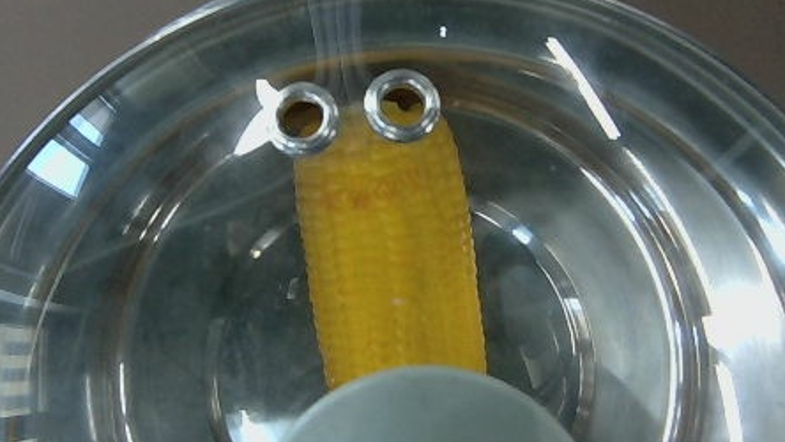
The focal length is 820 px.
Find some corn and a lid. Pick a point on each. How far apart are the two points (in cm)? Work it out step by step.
Corn: at (382, 204), depth: about 22.8 cm
Lid: at (690, 283), depth: about 24.3 cm
Gap across the image: about 9.5 cm
Depth gap = 24.3 - 22.8 = 1.5 cm
Total distance = sqrt(gap across the image^2 + depth gap^2) = sqrt(9.5^2 + 1.5^2) = 9.6 cm
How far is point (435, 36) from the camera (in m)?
0.205
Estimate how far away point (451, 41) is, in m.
0.206
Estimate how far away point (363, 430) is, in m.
0.158
